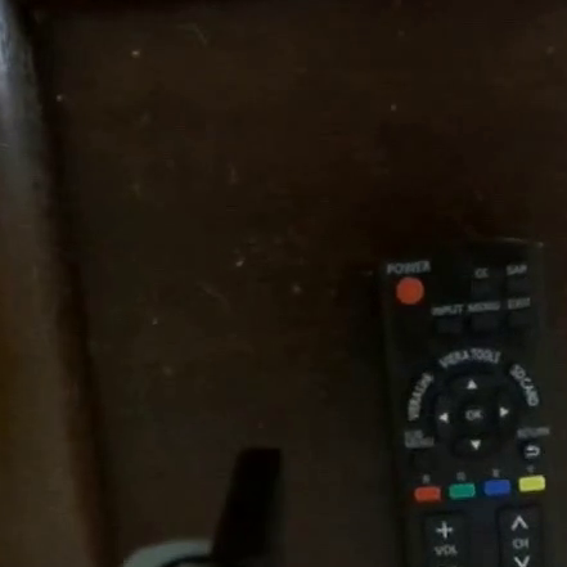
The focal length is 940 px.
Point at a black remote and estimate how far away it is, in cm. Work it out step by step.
Position in the image: (460, 295)
Endpoints: (397, 481), (545, 470)
Size in pixels = √((545 − 397)² + (481 − 470)²) = 148 px
Physical size ≈ 4.5 cm
Depth = focal length × physical size / size in pixels = 940 × 4.5 / 148 = 28.6 cm
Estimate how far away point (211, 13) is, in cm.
29.0
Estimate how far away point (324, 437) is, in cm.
31.3
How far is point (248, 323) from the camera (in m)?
0.31
